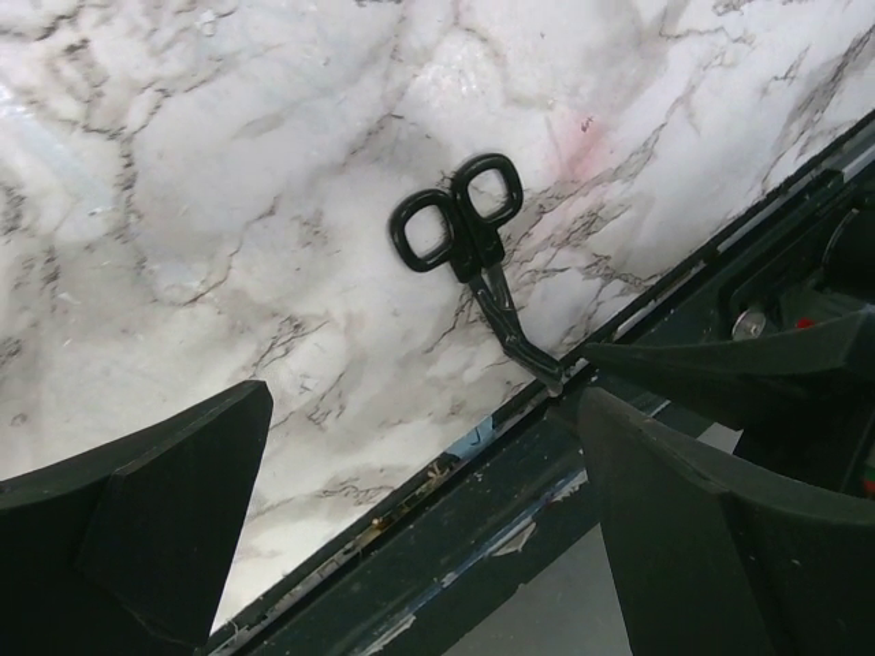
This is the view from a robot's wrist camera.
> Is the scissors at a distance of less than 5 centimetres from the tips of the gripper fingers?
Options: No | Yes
No
